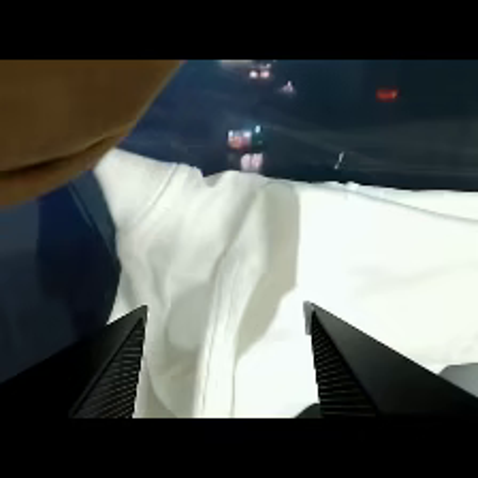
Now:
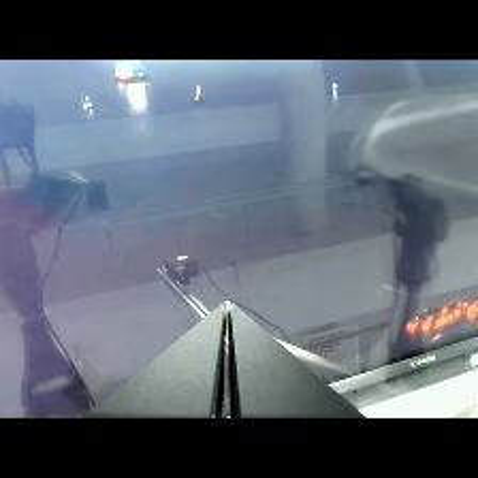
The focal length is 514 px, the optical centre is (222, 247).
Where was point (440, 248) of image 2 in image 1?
out of view
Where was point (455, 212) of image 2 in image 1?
out of view
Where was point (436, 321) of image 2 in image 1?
out of view
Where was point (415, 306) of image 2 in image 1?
out of view
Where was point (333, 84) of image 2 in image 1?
out of view
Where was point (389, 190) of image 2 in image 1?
out of view
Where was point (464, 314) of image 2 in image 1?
out of view
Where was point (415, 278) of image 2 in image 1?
out of view
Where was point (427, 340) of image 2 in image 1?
out of view
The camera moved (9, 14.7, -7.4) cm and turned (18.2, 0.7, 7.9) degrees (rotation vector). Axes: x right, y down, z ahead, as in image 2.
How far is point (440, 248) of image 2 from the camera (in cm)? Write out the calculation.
In image 1: out of view, so can't triangulate
Depth ≈ 45.5 cm
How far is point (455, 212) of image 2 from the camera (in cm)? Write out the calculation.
In image 1: out of view, so can't triangulate
Depth ≈ 45.1 cm
